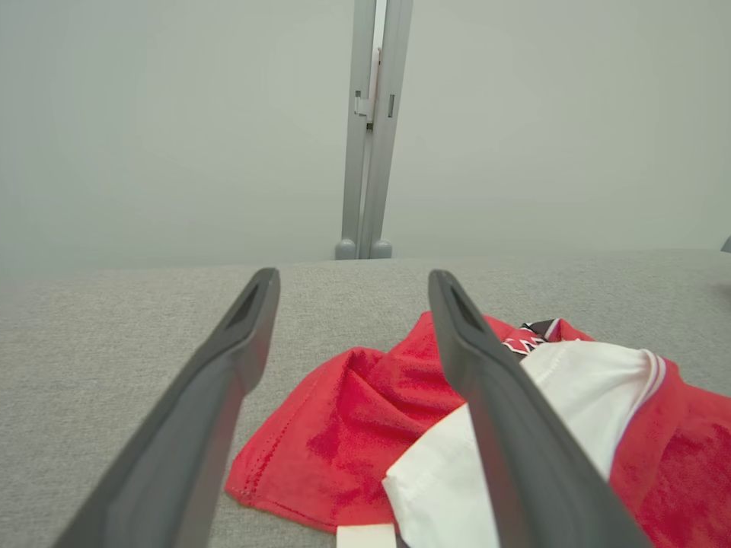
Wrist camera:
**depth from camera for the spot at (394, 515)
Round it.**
It's roughly 7 inches from the lens.

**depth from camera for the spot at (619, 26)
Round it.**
It's roughly 23 inches from the lens.

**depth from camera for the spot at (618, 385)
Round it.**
It's roughly 7 inches from the lens.

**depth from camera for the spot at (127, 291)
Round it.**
It's roughly 12 inches from the lens.

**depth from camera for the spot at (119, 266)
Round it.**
It's roughly 24 inches from the lens.

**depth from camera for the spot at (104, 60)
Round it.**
It's roughly 18 inches from the lens.

